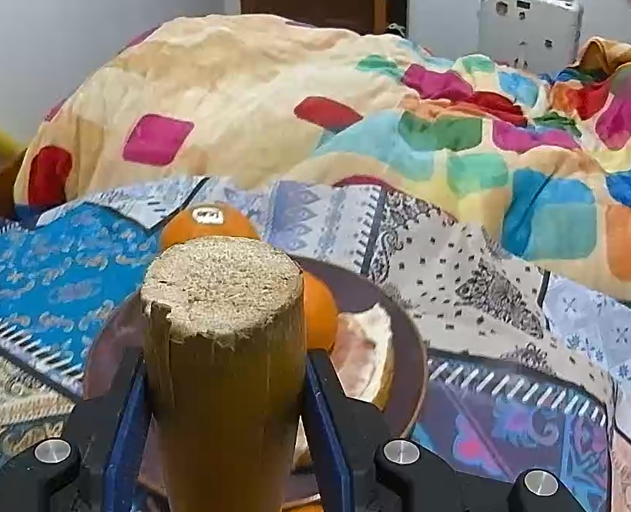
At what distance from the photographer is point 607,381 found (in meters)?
0.292

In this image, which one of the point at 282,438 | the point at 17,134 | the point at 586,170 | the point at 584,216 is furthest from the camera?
the point at 17,134

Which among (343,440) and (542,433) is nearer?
(343,440)

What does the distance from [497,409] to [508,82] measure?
83.3cm

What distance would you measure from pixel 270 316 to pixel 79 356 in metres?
0.239

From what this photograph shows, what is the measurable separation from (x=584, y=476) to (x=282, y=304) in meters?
0.229

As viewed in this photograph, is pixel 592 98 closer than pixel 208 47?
No

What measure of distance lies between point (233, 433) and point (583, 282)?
456 mm

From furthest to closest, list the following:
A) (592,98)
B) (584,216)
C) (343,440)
(592,98) > (584,216) > (343,440)

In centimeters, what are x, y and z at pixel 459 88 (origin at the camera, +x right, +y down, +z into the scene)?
(28.7, -31.3, 84.9)

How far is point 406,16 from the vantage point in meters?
1.827

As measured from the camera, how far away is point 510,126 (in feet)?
2.185

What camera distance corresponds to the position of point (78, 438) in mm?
77

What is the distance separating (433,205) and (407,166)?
9.7 cm

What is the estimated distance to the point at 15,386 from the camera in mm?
252

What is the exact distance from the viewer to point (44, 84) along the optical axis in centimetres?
136.5

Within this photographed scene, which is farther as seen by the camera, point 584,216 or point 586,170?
point 586,170

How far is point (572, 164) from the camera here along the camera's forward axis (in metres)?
0.553

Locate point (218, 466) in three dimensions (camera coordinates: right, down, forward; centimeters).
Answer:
(-2.2, 5.1, 10.5)

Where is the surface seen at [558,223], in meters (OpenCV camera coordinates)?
(0.277, -0.034, 0.487)

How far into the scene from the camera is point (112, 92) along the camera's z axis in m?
0.674

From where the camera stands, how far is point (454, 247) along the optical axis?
0.440 metres

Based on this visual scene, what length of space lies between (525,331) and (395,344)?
102mm
